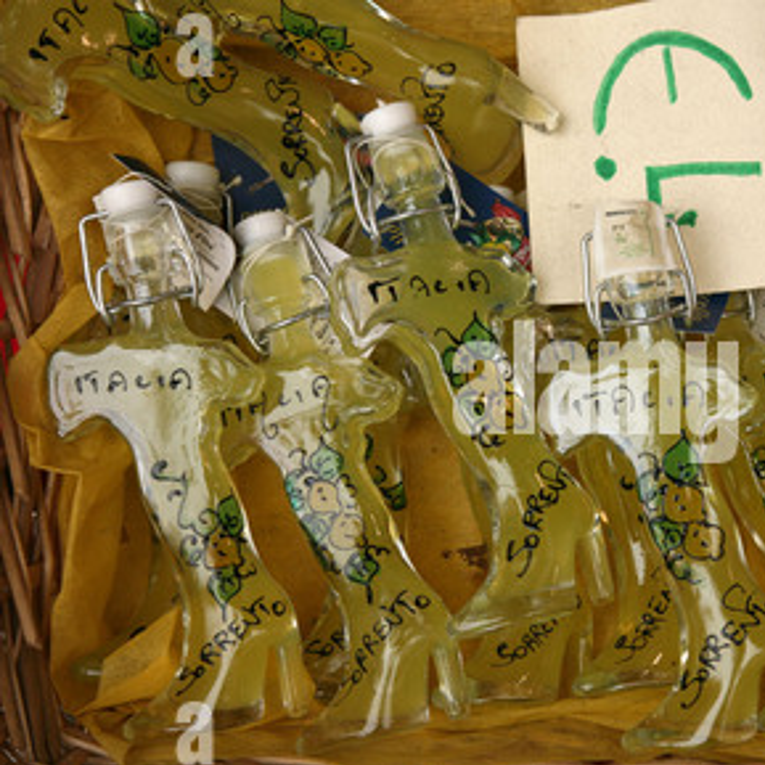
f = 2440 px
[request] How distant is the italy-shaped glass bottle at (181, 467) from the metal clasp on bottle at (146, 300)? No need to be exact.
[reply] 0.06 m
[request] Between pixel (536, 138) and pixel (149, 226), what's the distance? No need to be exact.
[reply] 0.13 m
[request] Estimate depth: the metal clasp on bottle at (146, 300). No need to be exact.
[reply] 0.80 m
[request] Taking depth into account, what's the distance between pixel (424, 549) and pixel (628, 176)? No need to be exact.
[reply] 0.16 m
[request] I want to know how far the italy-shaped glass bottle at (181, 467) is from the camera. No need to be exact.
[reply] 0.80 m
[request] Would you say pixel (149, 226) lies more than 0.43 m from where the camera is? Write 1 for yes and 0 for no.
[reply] 1
